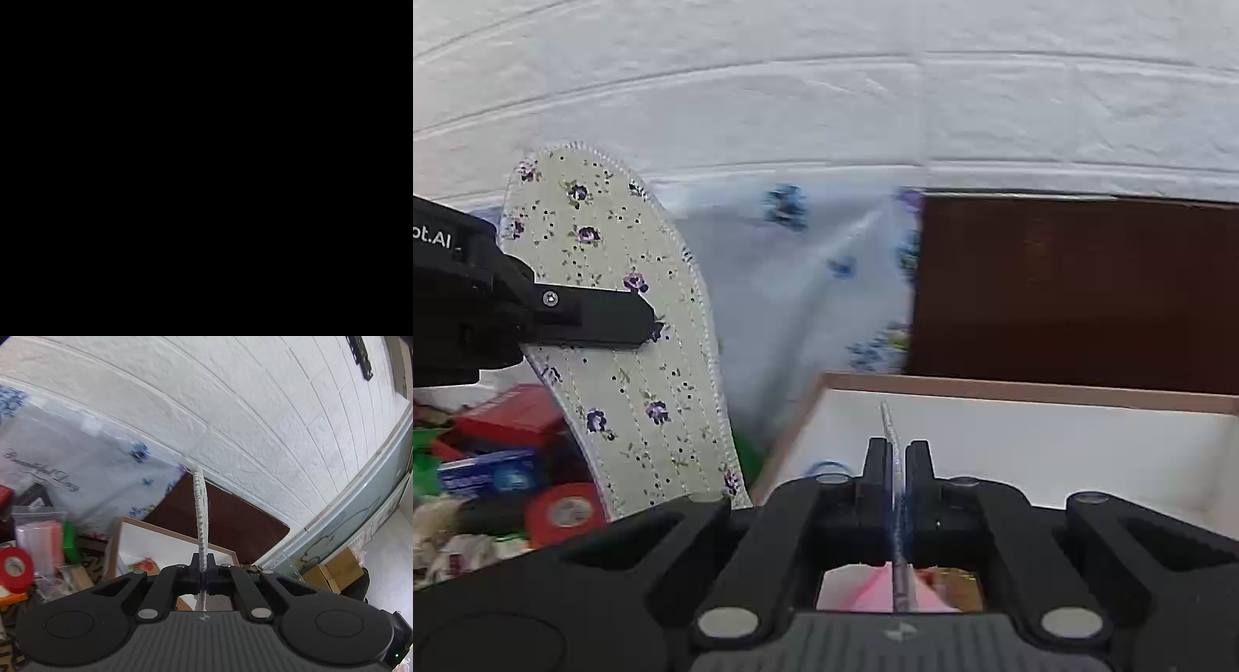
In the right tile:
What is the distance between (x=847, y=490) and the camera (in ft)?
0.330

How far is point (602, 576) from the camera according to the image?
2.59 inches

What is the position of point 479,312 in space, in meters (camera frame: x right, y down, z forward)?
(-0.110, -0.006, 0.161)

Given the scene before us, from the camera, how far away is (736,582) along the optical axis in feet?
0.218

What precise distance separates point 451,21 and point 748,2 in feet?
1.016

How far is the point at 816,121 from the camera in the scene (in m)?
0.390

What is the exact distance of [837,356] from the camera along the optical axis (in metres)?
0.434

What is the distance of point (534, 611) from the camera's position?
2.25 inches

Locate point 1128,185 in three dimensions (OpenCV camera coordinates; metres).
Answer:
(0.208, -0.106, 0.358)

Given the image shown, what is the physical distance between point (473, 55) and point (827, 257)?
384 millimetres

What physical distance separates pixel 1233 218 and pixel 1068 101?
5.44 inches

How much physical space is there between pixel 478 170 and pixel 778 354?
0.346 meters

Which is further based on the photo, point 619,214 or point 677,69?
point 677,69

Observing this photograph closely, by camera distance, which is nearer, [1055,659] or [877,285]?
[1055,659]

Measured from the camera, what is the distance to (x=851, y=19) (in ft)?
1.143

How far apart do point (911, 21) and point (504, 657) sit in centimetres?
38.7

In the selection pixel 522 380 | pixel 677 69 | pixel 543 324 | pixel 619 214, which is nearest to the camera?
pixel 543 324

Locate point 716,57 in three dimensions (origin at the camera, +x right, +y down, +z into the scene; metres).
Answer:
(-0.083, -0.197, 0.381)

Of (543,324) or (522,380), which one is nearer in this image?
(543,324)

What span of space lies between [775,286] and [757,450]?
15.5 centimetres

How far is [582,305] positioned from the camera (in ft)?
0.606

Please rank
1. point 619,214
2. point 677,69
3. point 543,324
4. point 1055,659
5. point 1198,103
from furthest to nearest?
point 677,69 > point 1198,103 > point 619,214 > point 543,324 > point 1055,659

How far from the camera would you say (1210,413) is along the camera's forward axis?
1.065 ft
